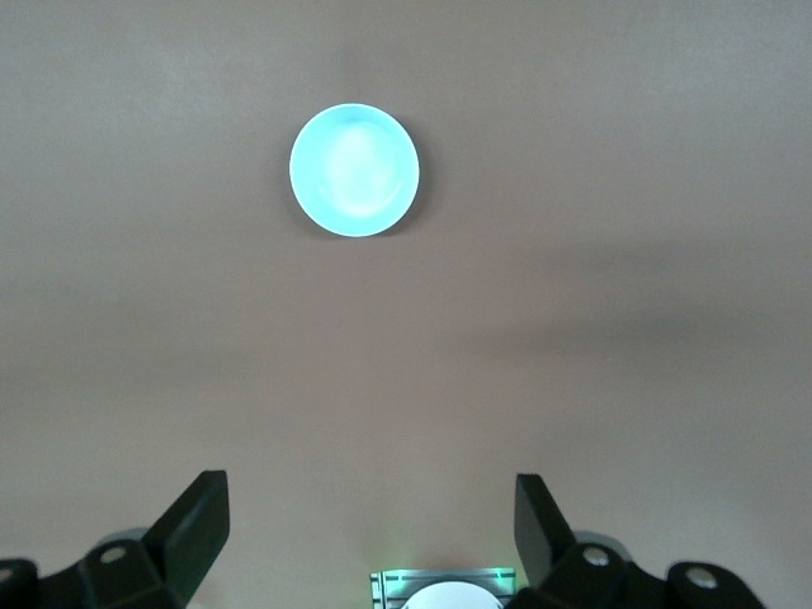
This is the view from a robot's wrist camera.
1. Grasp planning: width of the blue bowl?
around 12 cm
2. I want to know how far the blue bowl is from the camera.
around 50 cm
